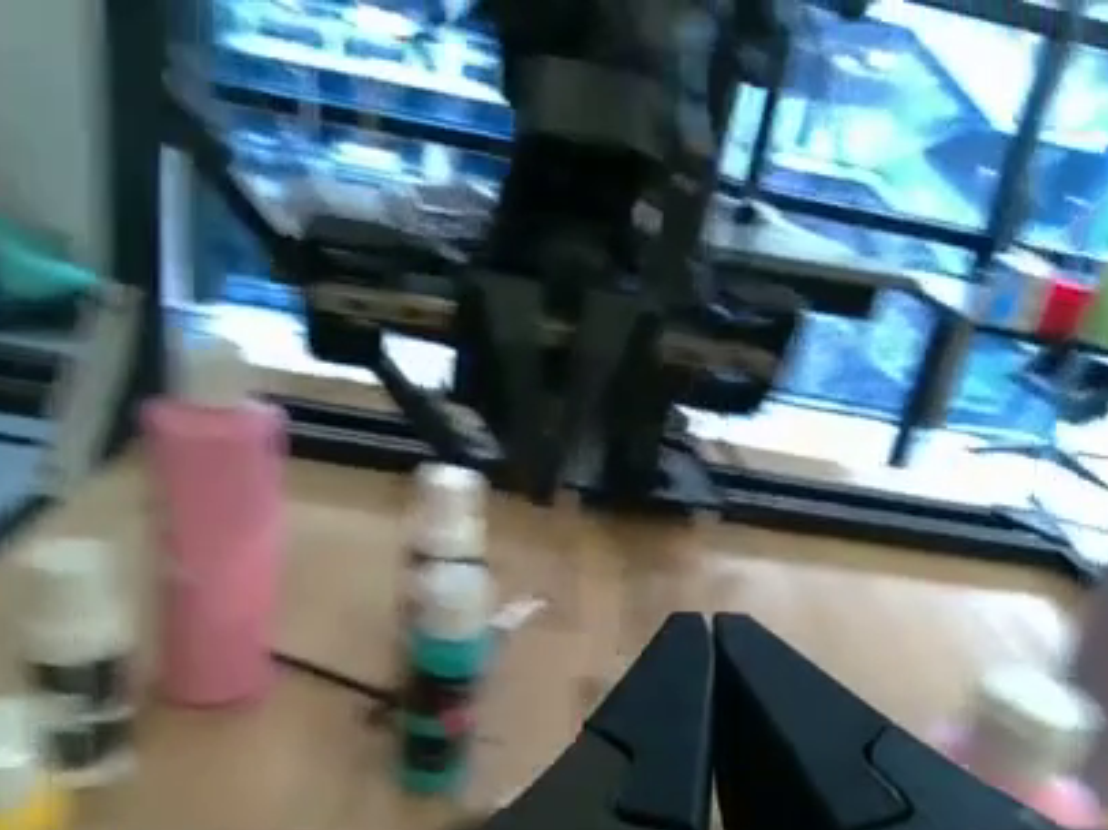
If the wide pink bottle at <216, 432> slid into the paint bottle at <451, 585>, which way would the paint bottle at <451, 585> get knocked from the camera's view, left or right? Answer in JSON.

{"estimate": "right"}

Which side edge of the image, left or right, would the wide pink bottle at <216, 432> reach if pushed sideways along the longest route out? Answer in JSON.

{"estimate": "right"}

